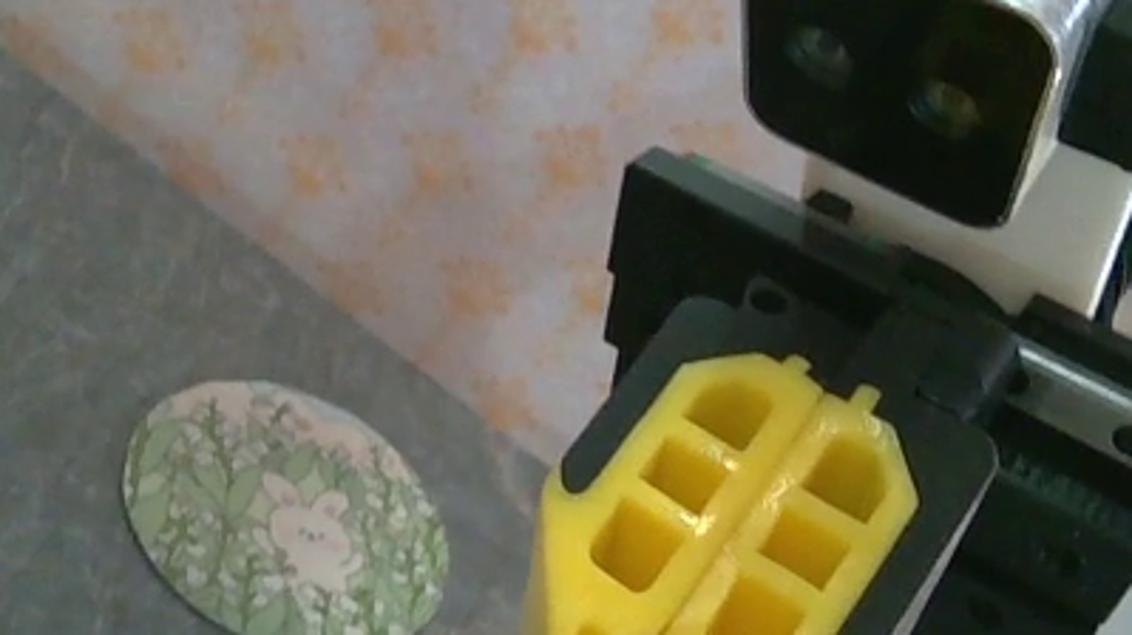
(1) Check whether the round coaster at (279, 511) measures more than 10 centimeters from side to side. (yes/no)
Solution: yes
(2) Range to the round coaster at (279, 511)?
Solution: approximately 58.0 centimeters
